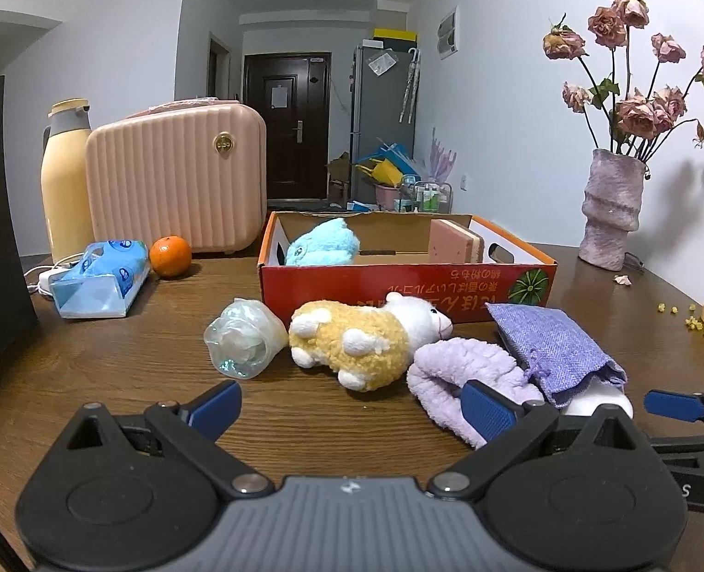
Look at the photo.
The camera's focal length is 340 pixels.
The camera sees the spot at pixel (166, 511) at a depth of 4.4cm.
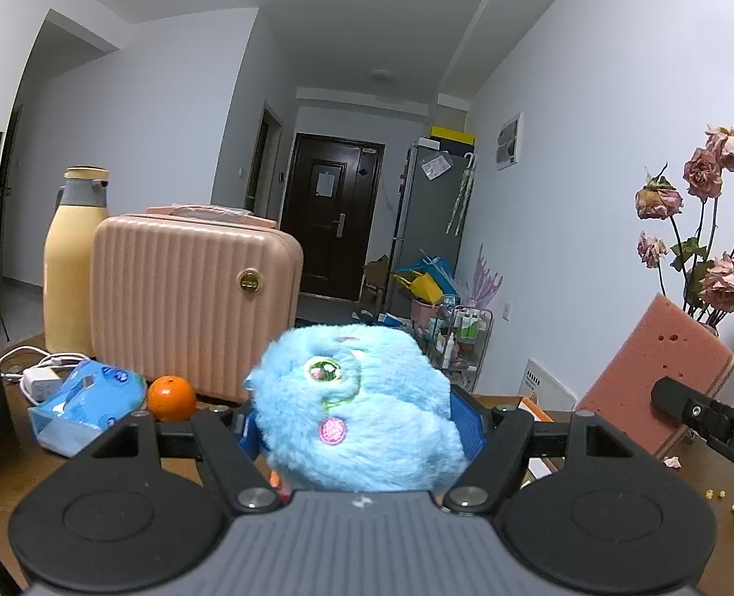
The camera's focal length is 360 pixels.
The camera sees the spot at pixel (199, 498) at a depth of 5.4cm.
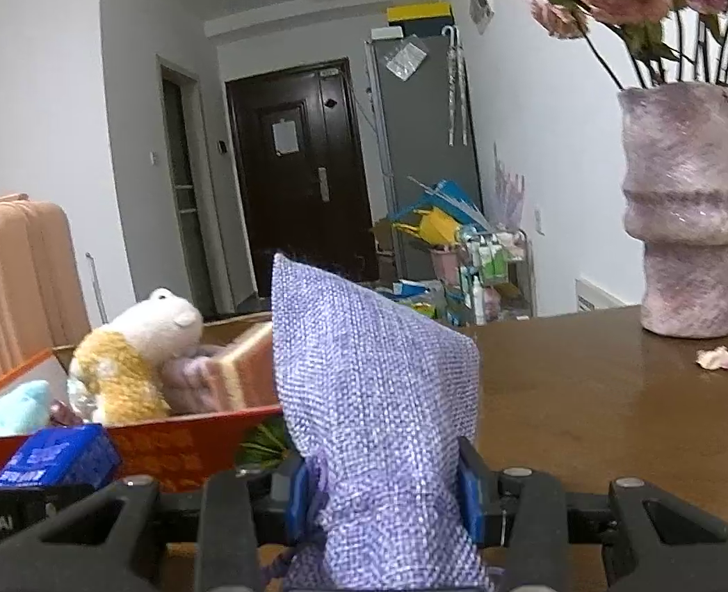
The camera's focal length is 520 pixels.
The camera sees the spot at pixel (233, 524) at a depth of 7.4cm.
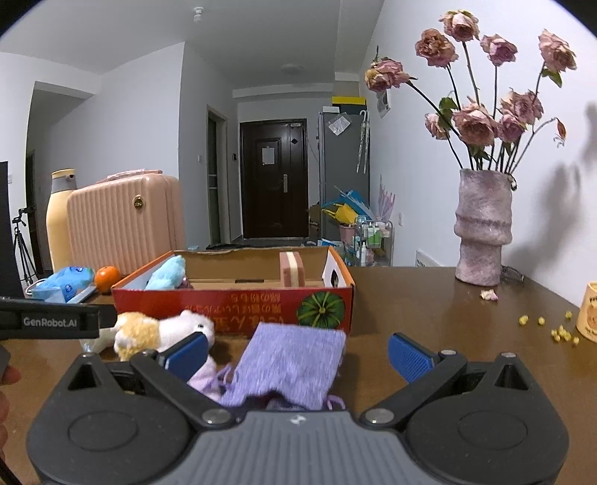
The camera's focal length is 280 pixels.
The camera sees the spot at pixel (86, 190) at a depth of 49.3cm.
